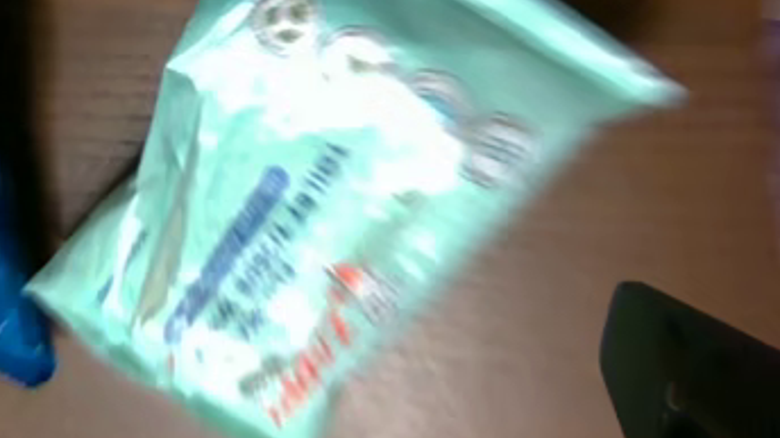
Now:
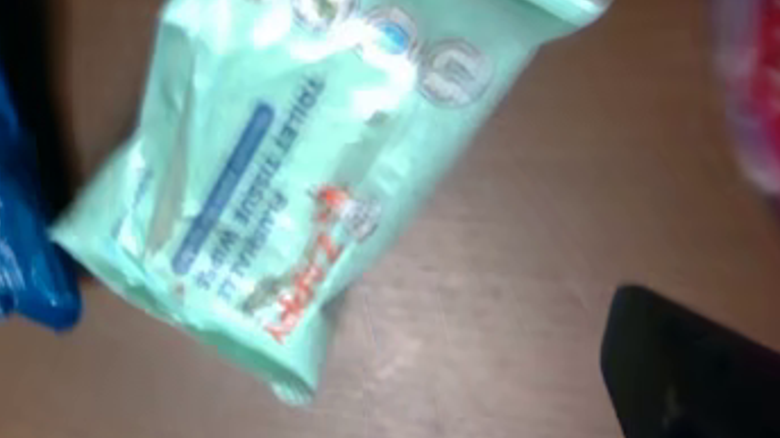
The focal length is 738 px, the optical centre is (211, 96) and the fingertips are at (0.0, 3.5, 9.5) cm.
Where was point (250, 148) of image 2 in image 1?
[259, 214]
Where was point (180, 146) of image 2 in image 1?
[179, 206]
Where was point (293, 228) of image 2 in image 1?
[303, 305]
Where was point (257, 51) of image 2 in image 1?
[274, 109]
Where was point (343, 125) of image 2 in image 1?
[368, 199]
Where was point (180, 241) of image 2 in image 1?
[173, 309]
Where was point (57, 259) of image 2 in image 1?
[31, 313]
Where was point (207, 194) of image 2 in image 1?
[207, 260]
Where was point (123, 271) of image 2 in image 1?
[108, 333]
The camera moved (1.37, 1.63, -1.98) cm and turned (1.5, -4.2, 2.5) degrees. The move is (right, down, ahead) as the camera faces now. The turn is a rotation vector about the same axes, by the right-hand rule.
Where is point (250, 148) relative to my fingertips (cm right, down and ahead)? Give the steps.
Same point in image 1: (259, 214)
Lens distortion: small
Without the rotation = (259, 214) rotated by (-1.5, 4.2, -2.5) degrees = (320, 231)
Disparity in y = 231 − 148 = 83 px
Pixels from centre = 231 − 96 = 135 px
Depth = (focal length × move down − pixels from centre × move ahead) ÷ disparity = (738 × 1.63 − 135 × (-1.98)) ÷ 83 = (1202.94 − (-267.3)) ÷ 83 = 1470.24 ÷ 83 = 17.7 cm
Right of the camera = (x − centre x) × depth ÷ focal length = (250 − 211) × 17.7 ÷ 738 = 0.9 cm
Down from the camera = (y − centre y) × depth ÷ focal length = (148 − 96) × 17.7 ÷ 738 = 1.2 cm
Offset = (right, down, depth) − fingertips = (0.9, 1.2, 17.7) − (0.0, 3.5, 9.5) = (0.9, -2.3, 8.2) cm
Between the fingers? no
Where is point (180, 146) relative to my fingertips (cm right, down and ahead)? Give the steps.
Same point in image 1: (179, 206)
Lens distortion: small
Without the rotation = (179, 206) rotated by (-1.5, 4.2, -2.5) degrees = (238, 226)
Disparity in y = 226 − 146 = 80 px
Pixels from centre = 226 − 96 = 130 px
Depth = (focal length × move down − pixels from centre × move ahead) ÷ disparity = (738 × 1.63 − 130 × (-1.98)) ÷ 80 = (1202.94 − (-257.4)) ÷ 80 = 1460.34 ÷ 80 = 18.3 cm
Right of the camera = (x − centre x) × depth ÷ focal length = (180 − 211) × 18.3 ÷ 738 = -0.8 cm
Down from the camera = (y − centre y) × depth ÷ focal length = (146 − 96) × 18.3 ÷ 738 = 1.2 cm
Offset = (right, down, depth) − fingertips = (-0.8, 1.2, 18.3) − (0.0, 3.5, 9.5) = (-0.8, -2.3, 8.8) cm
Between the fingers? no
